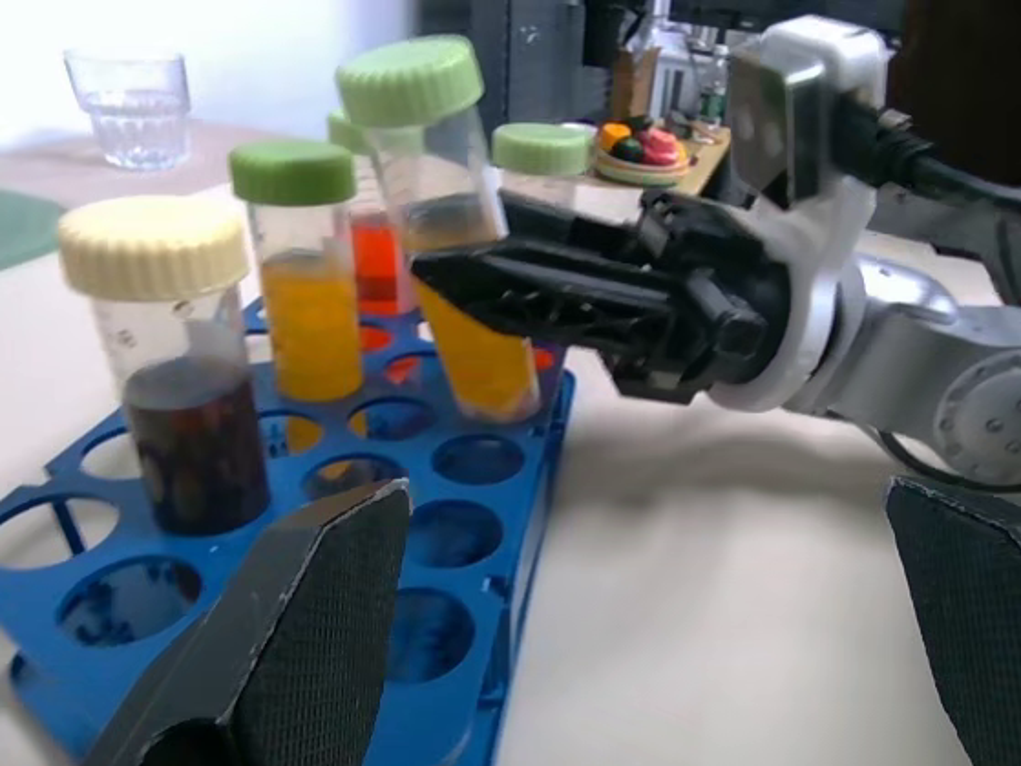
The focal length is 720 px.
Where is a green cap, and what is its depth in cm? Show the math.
Position in the image: (421, 81)
Edges: (344, 102), (476, 66)
Size in the image = √((476 − 344)² + (102 − 66)²) = 137 px
Real size ≈ 3.4 cm
Depth = focal length × real size ÷ size in the image = 720 × 3.4 ÷ 137 = 17.9 cm
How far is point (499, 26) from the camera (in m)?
1.01
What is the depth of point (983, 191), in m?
0.17
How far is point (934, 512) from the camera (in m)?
0.09
